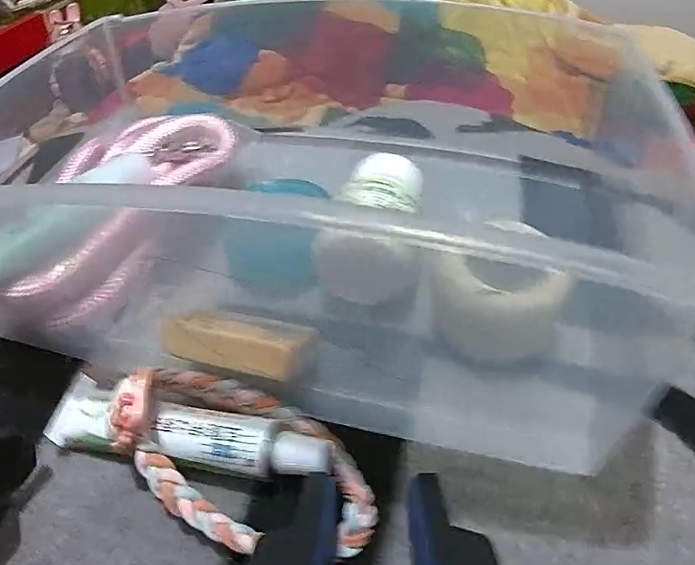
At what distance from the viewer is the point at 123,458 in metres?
0.13

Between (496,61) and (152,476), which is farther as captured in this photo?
(496,61)

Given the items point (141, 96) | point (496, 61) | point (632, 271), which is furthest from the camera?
point (141, 96)

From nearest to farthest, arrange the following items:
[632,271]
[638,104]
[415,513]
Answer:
[632,271] < [415,513] < [638,104]

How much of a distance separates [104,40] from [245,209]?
21.8cm

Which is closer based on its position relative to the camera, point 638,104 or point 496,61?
point 638,104

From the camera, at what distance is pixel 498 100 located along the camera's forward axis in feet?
0.69

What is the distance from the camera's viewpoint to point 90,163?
0.677ft

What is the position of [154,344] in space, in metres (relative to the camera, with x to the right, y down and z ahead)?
(-0.053, 0.016, 0.135)

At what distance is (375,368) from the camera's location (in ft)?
0.37

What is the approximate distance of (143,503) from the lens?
0.12 meters

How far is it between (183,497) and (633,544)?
0.373ft

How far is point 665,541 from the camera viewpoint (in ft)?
0.34

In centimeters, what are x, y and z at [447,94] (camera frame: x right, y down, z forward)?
(4.3, -8.4, 21.7)

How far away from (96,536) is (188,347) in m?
0.06

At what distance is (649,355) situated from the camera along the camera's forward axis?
0.09 meters

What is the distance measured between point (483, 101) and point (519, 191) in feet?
0.14

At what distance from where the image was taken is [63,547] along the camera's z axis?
113 mm

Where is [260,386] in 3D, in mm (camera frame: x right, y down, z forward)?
(-23, 27, 134)

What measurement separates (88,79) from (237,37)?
0.08 meters

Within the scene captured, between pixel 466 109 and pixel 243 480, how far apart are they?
0.18 metres

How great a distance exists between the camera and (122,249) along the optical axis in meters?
0.11

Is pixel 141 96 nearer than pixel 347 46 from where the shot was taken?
No
